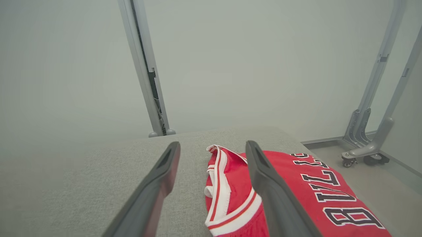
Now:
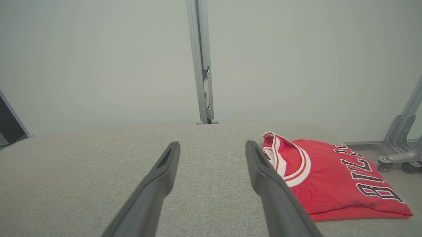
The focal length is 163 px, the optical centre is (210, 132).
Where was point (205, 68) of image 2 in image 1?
[151, 71]
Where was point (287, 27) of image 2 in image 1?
[237, 22]
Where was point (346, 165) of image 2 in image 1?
[309, 182]
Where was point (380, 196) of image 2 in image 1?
[354, 222]
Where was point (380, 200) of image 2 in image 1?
[355, 229]
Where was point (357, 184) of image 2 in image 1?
[324, 209]
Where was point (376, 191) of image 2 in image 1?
[349, 215]
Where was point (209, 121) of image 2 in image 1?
[164, 132]
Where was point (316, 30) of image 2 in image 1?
[268, 26]
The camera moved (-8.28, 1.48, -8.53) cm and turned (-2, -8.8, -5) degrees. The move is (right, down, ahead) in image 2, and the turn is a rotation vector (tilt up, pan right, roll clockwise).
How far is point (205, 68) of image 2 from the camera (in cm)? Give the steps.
In image 1: (151, 71)
Lens distortion: small
With the camera's turn undone = (151, 71) rotated by (2, 8.8, 5) degrees = (183, 63)
Disparity in x = 183 - 205 = -22 px
Pixels from centre = 183 - 210 = -27 px
Depth = (focal length × move right - pixels from centre × move ahead) / disparity = (163 × (-8.28) - (-27) × (-8.53)) / (-22) = (-1349.64 - 230.31) / (-22) = -1579.95 / (-22) = 71.8 cm
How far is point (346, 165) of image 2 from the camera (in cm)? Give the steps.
In image 1: (309, 182)
Lens distortion: small
With the camera's turn undone = (309, 182) rotated by (2, 8.8, 5) degrees = (340, 192)
Disparity in y = 192 - 165 = 27 px
Pixels from centre = 192 - 132 = 60 px
Depth = (focal length × move down - pixels from centre × move ahead) / disparity = (163 × 1.48 - 60 × (-8.53)) / 27 = (241.24 - (-511.8)) / 27 = 753.04 / 27 = 27.9 cm
